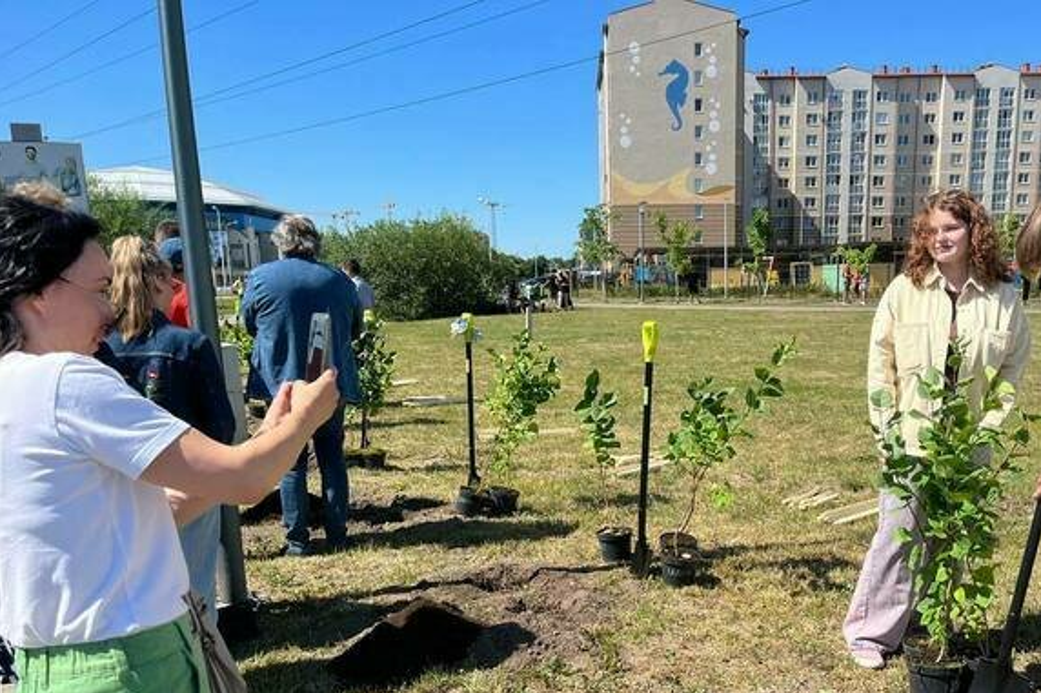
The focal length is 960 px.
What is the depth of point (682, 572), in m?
5.406
